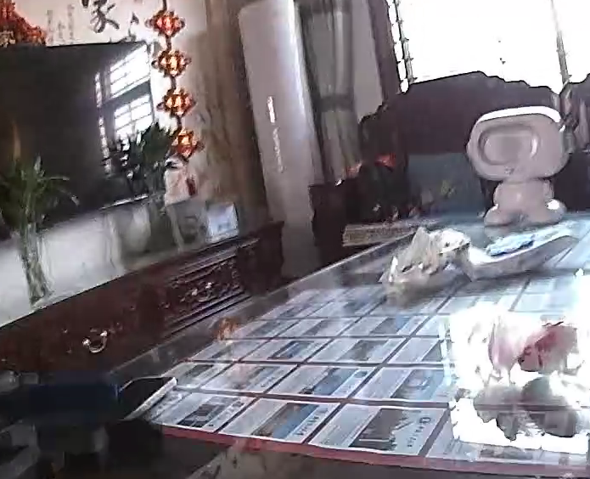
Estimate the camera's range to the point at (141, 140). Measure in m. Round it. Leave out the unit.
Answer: 2.5
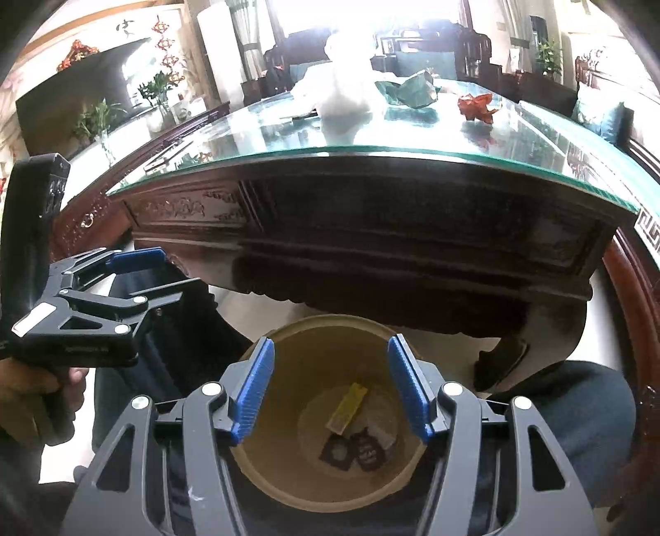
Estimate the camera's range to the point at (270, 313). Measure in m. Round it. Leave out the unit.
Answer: 0.7
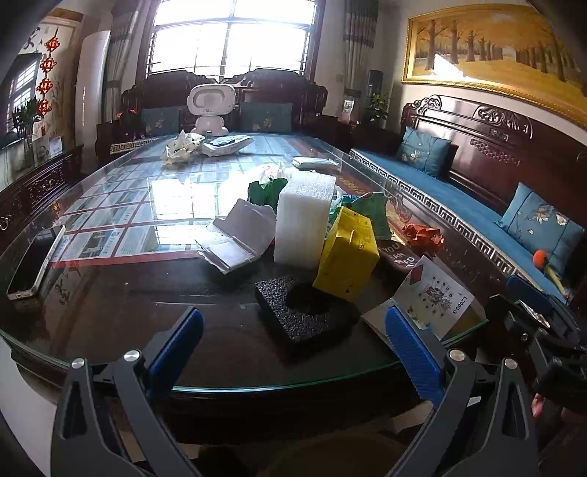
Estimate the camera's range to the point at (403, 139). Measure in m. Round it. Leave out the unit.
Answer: 1.6
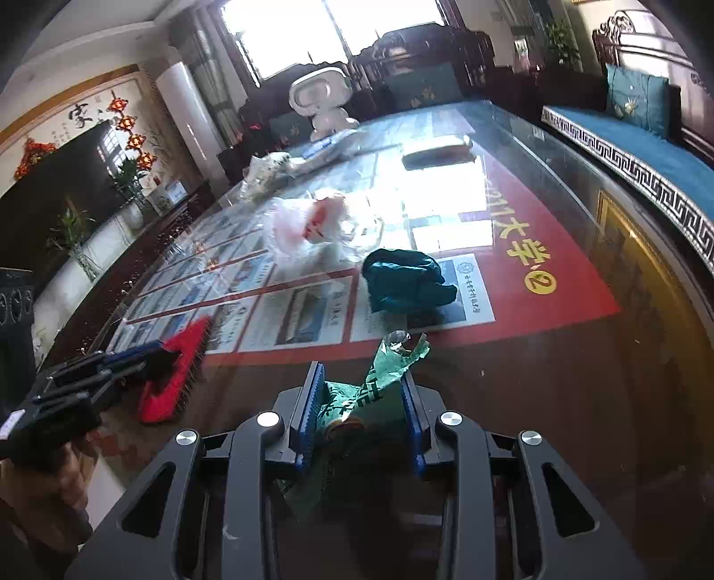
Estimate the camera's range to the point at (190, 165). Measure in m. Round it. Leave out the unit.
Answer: 2.1
